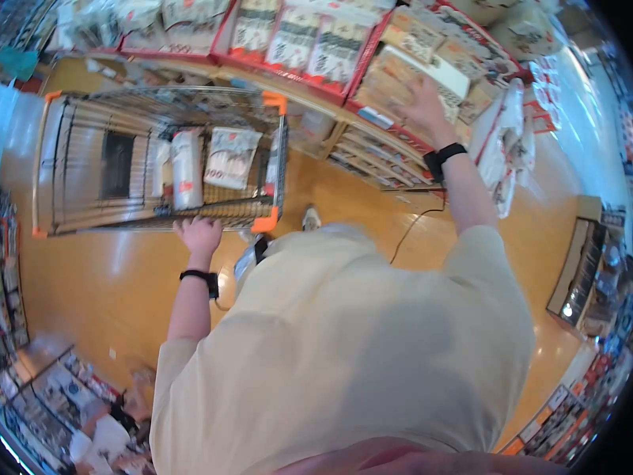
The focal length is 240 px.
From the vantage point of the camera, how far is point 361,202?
1404 millimetres

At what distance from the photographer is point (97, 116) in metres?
0.526

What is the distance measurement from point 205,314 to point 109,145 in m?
0.771

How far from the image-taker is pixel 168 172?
86.7 centimetres

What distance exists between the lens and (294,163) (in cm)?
140.8

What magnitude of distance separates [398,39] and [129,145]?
40.43 inches

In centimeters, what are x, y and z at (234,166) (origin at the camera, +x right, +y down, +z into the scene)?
(-32.8, -28.6, 91.3)

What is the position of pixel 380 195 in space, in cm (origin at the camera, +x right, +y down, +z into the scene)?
(37.1, -23.6, 136.3)

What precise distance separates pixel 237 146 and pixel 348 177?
0.694 m

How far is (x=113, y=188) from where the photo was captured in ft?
2.232

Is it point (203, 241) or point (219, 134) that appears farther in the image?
point (219, 134)

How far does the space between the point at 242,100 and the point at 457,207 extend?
3.278 feet

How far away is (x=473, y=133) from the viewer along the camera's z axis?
1.869 ft

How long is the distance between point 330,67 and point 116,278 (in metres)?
2.052

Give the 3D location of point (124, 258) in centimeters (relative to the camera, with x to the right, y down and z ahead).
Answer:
(-143.3, 18.3, 140.7)

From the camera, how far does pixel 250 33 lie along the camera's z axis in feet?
1.556

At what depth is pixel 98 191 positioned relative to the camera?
24.05 inches

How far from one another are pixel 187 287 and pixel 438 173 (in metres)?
0.590

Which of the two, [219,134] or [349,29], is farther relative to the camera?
[219,134]

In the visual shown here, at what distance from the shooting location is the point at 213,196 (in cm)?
99.8
